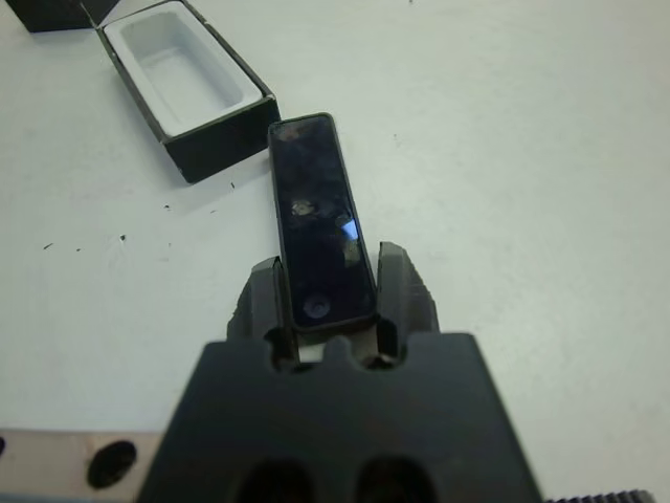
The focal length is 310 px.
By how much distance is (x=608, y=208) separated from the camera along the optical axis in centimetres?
12.4

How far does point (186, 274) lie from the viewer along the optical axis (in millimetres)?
117

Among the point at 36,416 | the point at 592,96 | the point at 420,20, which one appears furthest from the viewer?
the point at 420,20

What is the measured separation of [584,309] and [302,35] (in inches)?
7.80

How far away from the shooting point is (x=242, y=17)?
0.190m

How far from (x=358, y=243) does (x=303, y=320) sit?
0.032m

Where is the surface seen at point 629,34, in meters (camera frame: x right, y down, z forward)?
(0.165, -0.137, 0.171)

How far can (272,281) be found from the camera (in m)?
0.095

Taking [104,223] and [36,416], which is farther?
[104,223]

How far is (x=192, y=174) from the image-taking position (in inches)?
5.15

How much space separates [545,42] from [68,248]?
25.6 centimetres

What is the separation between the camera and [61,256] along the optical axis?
4.83 inches

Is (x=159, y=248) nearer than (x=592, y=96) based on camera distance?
Yes

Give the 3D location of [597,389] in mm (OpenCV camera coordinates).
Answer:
(79, 38, 97)

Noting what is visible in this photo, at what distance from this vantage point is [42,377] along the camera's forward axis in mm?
103

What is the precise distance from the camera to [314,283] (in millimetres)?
103

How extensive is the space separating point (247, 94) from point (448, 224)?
0.097 m

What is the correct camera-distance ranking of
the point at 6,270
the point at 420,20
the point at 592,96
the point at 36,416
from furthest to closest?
the point at 420,20 → the point at 592,96 → the point at 6,270 → the point at 36,416

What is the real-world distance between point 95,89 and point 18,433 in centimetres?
16.9

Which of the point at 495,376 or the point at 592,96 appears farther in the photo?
the point at 592,96

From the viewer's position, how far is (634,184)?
127mm

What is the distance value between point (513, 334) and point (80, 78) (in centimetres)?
25.5

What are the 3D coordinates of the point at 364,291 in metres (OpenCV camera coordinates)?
(0.006, 0.007, 0.101)
